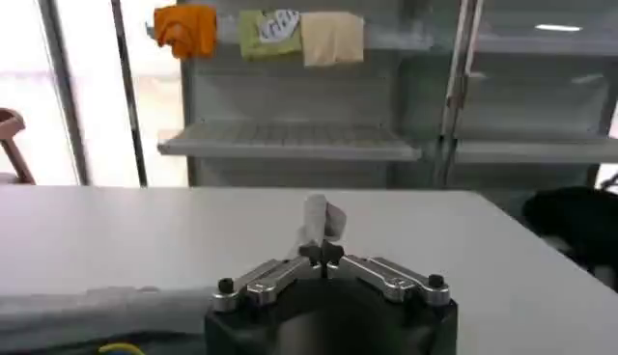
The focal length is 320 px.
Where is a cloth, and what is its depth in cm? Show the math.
Location: (185, 22)
Opposite edges: (154, 31), (215, 31)
Span in the image = 215 - 154 = 61 px
Physical span ≈ 18.5 cm
Distance from the camera = focal length × physical span / span in the image = 320 × 18.5 / 61 = 97.0 cm
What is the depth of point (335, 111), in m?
1.43
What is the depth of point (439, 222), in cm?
47.2
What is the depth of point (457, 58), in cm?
91.0
